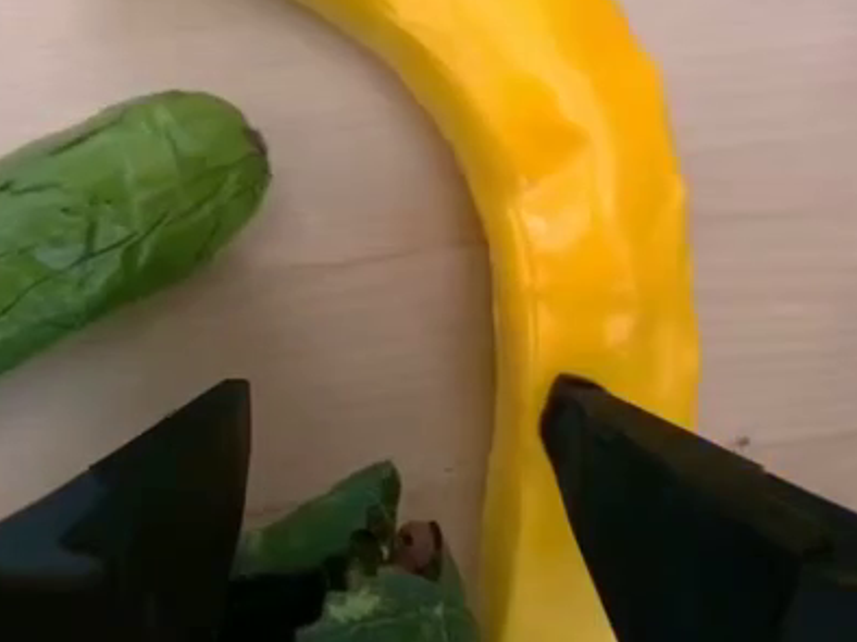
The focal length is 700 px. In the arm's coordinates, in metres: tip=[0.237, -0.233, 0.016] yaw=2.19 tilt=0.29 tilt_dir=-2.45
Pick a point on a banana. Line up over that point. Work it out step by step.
Banana: pixel (568, 223)
Going straight down, the gripper lands at: (403, 369)
Error right in the picture: about 0.025 m
Error up in the picture: about 0.029 m
Picture right, in the arm's axes = (cos(yaw), sin(yaw)) = (cos(2.19), sin(2.19)) = (-0.580, 0.814)
Picture up, in the arm's axes = (-sin(yaw), cos(yaw)) = (-0.814, -0.580)
Move = error right * picture right + error up * picture up = 0.025 * (-0.580, 0.814) + 0.029 * (-0.814, -0.580) = (-0.038, 0.004) m
New position = tip + move = (0.237, -0.233) + (-0.038, 0.004) = (0.199, -0.229) m
Distance to move = sqrt((-0.038)^2 + 0.004^2) = 0.038 m
Lined up already (within 0.02 m)? 0.038 >= 0.02, so no
